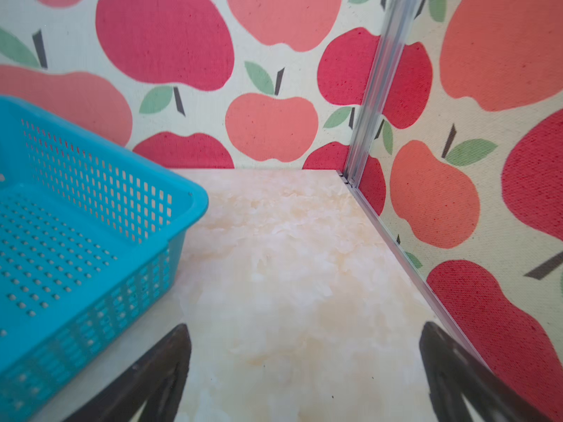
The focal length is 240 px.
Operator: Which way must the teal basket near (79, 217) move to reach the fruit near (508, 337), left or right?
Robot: right
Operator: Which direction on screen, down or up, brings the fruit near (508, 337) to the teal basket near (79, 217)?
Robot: up
